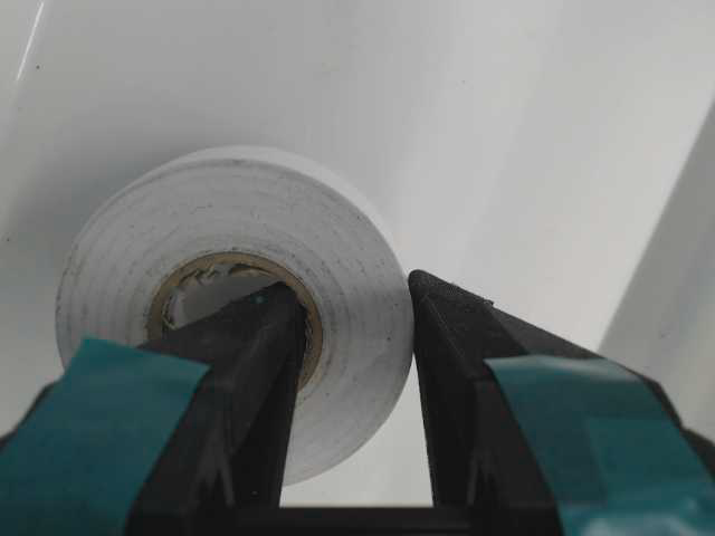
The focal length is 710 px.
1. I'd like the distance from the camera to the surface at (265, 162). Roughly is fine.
roughly 13 centimetres
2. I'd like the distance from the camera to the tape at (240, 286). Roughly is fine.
roughly 14 centimetres
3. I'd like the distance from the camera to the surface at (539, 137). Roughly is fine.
roughly 17 centimetres
